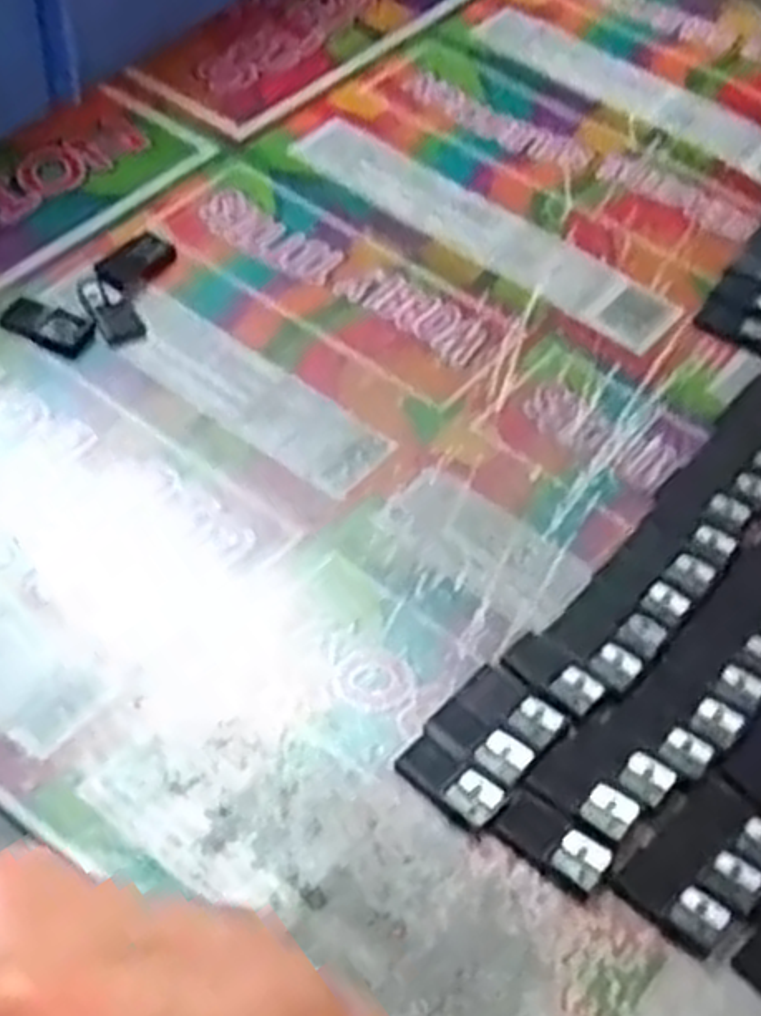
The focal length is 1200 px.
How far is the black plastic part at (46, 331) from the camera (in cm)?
36.9
